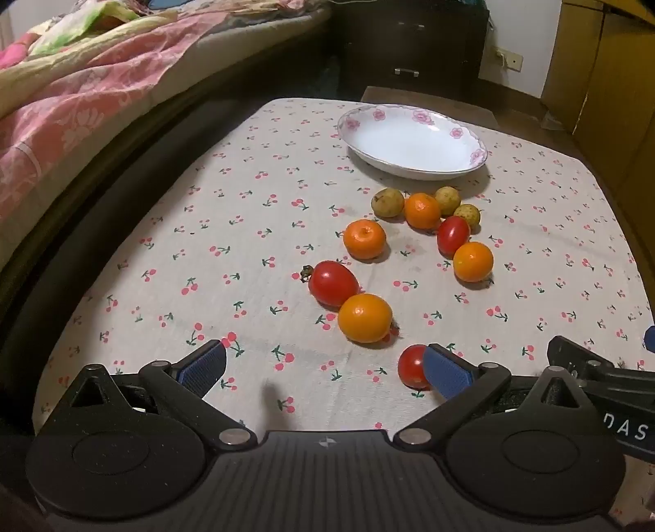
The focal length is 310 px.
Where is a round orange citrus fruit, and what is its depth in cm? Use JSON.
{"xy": [364, 314], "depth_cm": 19.1}
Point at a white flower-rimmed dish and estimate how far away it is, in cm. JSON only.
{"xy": [414, 143], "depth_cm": 36.7}
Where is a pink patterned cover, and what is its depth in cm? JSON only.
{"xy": [130, 74], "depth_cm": 22.2}
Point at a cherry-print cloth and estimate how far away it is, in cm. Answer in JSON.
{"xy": [215, 261], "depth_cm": 25.1}
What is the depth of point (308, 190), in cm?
30.8
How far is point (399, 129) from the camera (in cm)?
38.5
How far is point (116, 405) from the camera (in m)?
0.061
